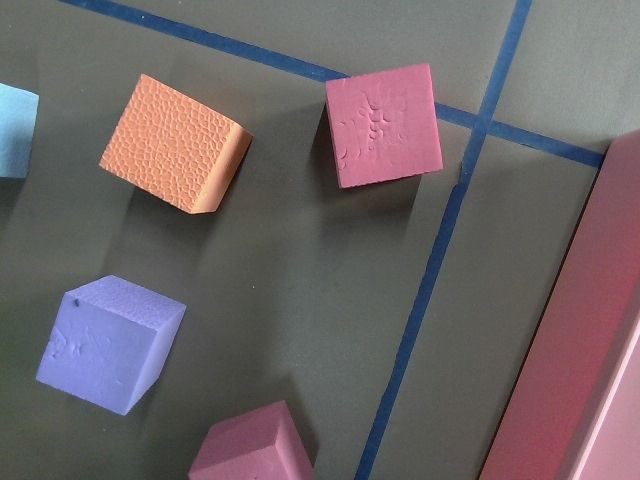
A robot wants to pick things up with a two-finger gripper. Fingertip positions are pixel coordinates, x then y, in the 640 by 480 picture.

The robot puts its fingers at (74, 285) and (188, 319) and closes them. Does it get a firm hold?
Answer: Yes

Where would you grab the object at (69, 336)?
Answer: [[141, 282], [143, 406]]

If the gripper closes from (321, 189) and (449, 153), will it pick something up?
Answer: Yes

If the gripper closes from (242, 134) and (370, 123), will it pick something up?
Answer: No

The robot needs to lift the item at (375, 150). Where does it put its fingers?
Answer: [[314, 144], [443, 122]]

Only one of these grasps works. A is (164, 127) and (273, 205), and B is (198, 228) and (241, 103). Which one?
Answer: B

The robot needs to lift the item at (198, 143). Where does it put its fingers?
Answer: [[158, 202], [202, 90]]

